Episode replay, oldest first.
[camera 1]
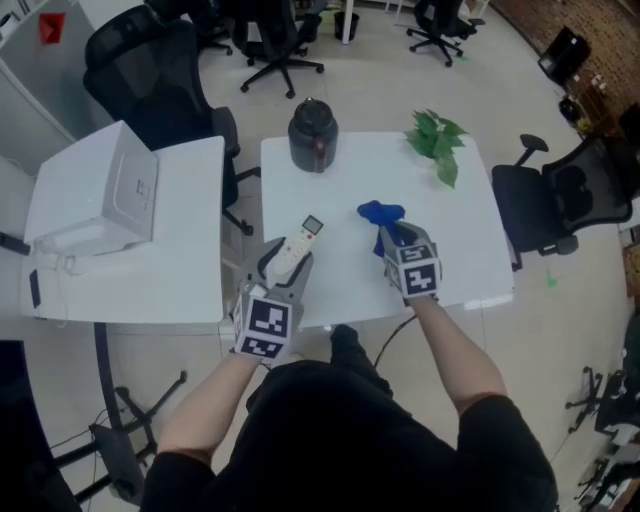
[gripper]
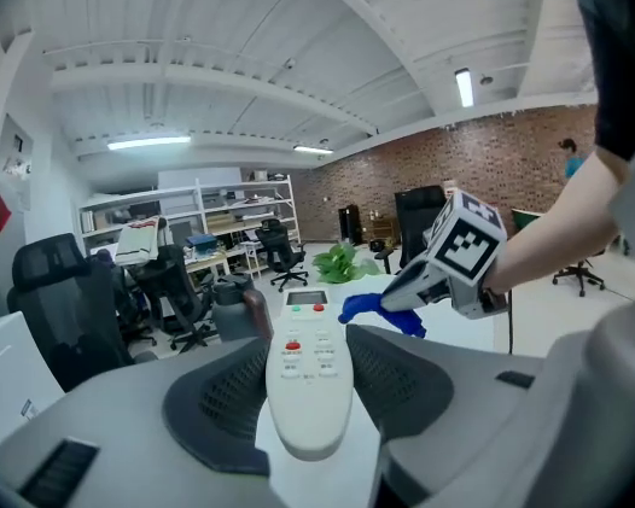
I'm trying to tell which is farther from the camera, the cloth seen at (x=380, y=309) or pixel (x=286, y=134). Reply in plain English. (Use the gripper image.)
Looking at the cloth seen at (x=380, y=309) and pixel (x=286, y=134), the one further back is pixel (x=286, y=134).
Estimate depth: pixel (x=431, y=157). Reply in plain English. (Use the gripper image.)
Relative to the camera, pixel (x=431, y=157) sits at a depth of 3.30 m.
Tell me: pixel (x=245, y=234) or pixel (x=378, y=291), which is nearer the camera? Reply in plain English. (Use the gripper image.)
For pixel (x=245, y=234) versus pixel (x=378, y=291), closer to the camera is pixel (x=378, y=291).
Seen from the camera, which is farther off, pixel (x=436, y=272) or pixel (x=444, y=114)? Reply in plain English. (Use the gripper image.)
Of the pair pixel (x=436, y=272) and pixel (x=444, y=114), the one farther out is pixel (x=444, y=114).
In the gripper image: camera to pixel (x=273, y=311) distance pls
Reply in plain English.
Pixel (x=273, y=311) is at a depth of 2.14 m.
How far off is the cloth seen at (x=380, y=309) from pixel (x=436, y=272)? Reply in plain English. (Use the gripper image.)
As the crow flies, pixel (x=436, y=272) to the cloth seen at (x=380, y=309) is 0.11 m.
